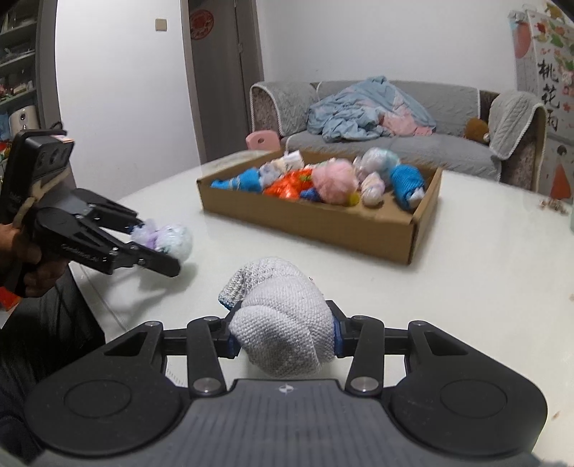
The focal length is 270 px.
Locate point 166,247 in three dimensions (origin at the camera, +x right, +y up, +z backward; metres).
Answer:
(-0.106, -0.002, -0.224)

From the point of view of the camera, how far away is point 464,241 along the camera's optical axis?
10.27 inches

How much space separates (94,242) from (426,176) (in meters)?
0.440

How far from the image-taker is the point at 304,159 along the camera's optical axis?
507 millimetres

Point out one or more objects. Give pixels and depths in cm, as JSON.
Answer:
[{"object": "rolled grey knitted sock", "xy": [280, 323], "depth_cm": 9.4}]

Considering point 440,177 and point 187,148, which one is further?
point 187,148

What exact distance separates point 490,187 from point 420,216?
354mm

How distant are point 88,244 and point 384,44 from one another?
6.532 feet

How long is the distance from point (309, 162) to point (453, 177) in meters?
0.303

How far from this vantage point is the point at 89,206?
21.7cm

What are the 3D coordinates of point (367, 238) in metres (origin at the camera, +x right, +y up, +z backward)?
(0.078, 0.006, -0.245)

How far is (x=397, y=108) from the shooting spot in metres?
1.357

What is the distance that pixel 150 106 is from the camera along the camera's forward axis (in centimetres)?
122.4

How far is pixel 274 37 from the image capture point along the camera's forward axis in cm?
170.3

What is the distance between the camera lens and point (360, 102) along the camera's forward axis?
1344mm

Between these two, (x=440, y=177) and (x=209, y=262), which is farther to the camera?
(x=440, y=177)

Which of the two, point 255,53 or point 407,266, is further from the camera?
point 255,53

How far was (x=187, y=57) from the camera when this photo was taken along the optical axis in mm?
1285
